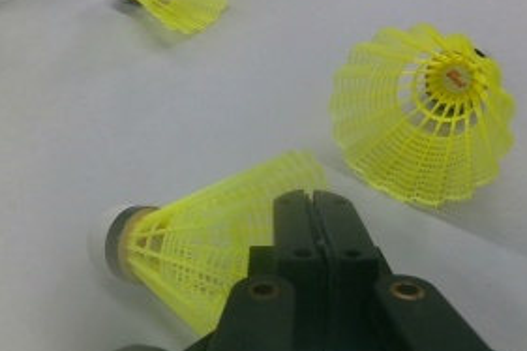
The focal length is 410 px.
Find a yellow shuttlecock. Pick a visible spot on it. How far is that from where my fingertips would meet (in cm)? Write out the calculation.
Where the fingertips would meet: at (305, 222), depth: about 11.2 cm
Yellow shuttlecock: at (421, 107), depth: about 18.1 cm
Forward = object depth - fingertip depth = 18.1 - 11.2 = 6.9 cm
Right of the fingertips: about 5.7 cm
Down from the fingertips: about -4.7 cm
Distance = sqrt(forward^2 + right^2 + down^2) = sqrt(6.9^2 + 5.7^2 + (-4.7)^2) = 10.1 cm
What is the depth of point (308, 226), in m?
0.094
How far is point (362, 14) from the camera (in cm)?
24.6
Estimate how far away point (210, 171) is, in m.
0.179
